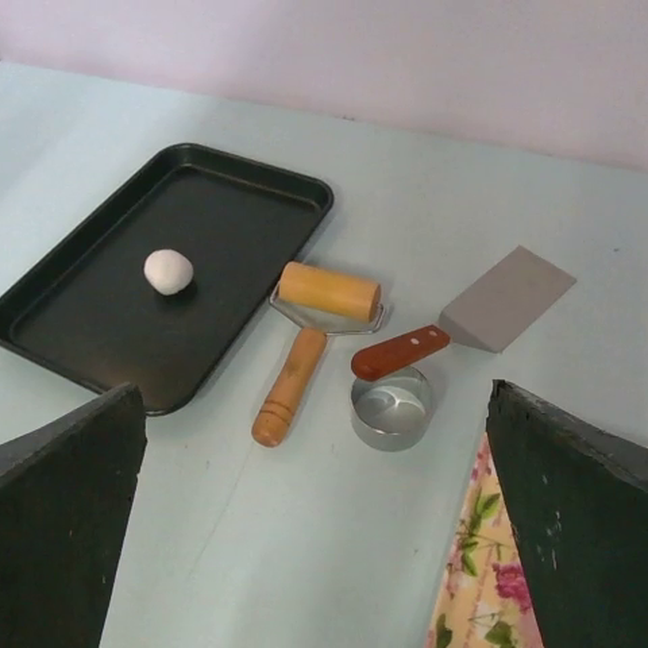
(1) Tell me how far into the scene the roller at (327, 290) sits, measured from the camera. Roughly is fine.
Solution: about 22 inches
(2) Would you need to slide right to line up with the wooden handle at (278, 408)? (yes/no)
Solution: no
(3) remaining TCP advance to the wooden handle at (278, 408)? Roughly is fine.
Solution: about 7 inches
